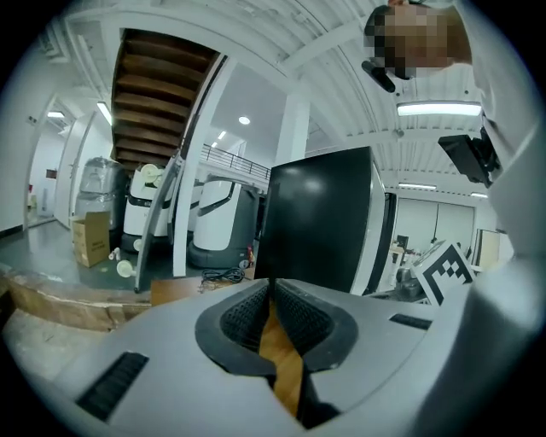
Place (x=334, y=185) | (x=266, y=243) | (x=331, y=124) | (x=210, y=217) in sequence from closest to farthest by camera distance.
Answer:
(x=334, y=185) < (x=266, y=243) < (x=210, y=217) < (x=331, y=124)

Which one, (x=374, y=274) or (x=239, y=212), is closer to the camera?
(x=374, y=274)

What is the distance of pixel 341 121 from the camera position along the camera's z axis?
2.150 metres

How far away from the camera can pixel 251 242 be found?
5.454 ft

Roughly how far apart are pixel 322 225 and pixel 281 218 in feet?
0.509

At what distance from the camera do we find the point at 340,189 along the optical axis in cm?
32.1

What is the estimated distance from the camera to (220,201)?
139.5 cm

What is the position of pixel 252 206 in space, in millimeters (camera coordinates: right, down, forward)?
(-289, -138, 1674)

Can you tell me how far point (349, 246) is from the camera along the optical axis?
291mm

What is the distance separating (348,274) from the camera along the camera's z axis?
0.281 m

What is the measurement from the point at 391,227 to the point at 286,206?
573 mm

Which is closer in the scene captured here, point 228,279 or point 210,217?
point 228,279

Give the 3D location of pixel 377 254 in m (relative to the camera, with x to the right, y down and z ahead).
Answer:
(0.552, 0.201, 0.570)

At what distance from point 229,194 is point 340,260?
139.0 cm

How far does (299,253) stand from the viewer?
0.390 meters

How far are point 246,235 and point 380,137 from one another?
132.24 inches

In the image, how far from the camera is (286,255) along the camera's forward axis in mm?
425
